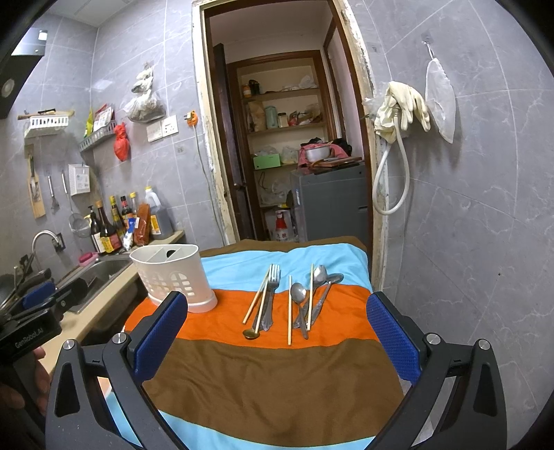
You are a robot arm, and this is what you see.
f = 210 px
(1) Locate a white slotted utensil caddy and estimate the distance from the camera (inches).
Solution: x=173, y=277, 14.4 inches
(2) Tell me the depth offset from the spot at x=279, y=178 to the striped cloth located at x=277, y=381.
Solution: Depth difference is -73.7 inches.
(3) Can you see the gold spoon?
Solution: Yes.
